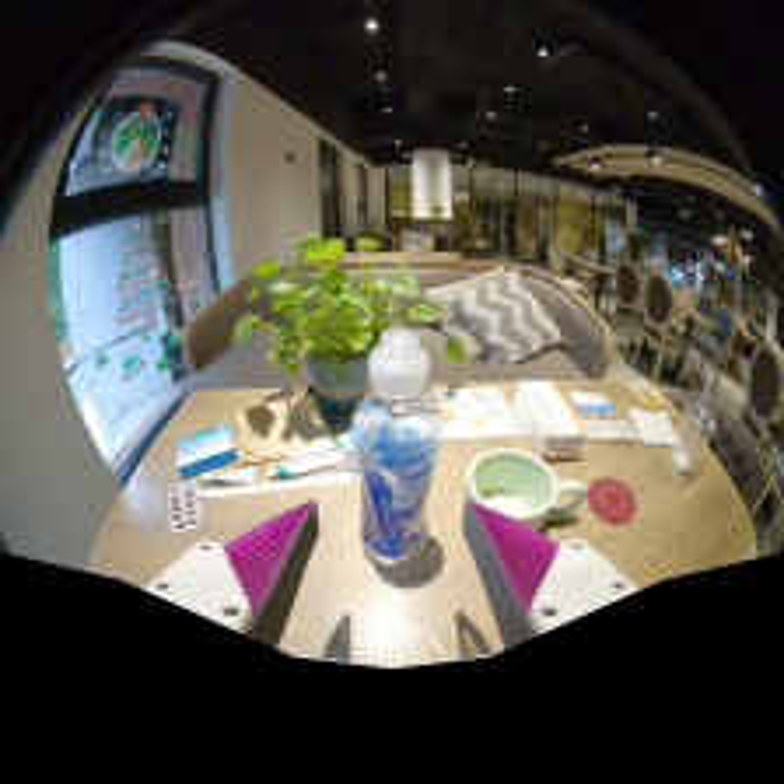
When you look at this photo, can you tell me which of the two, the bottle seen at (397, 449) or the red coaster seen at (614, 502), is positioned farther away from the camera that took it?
red coaster

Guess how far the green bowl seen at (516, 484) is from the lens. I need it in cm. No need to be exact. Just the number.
35

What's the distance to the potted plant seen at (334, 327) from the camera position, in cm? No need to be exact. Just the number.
43

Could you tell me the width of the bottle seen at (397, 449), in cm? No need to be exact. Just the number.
6

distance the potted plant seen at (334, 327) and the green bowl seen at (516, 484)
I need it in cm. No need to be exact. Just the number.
33

